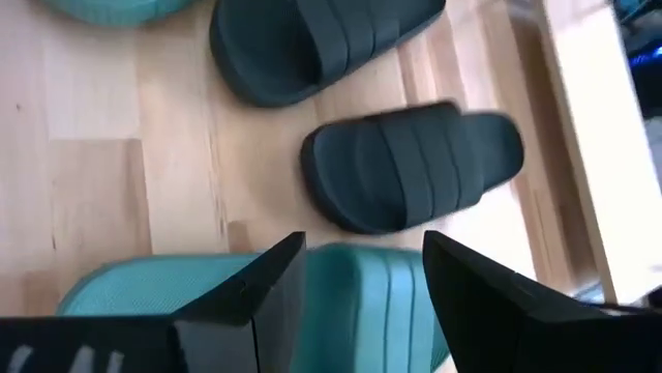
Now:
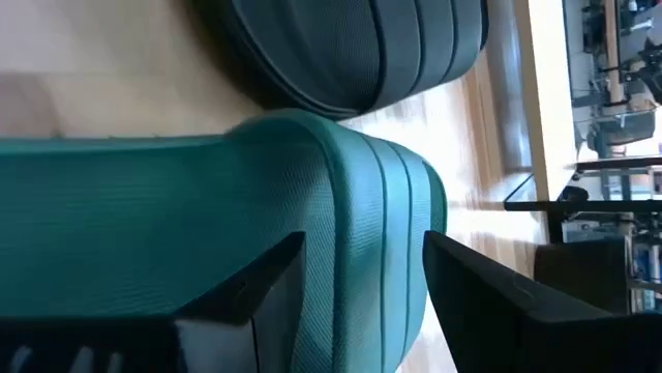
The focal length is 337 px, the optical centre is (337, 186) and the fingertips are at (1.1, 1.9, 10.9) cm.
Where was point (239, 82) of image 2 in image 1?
[329, 217]
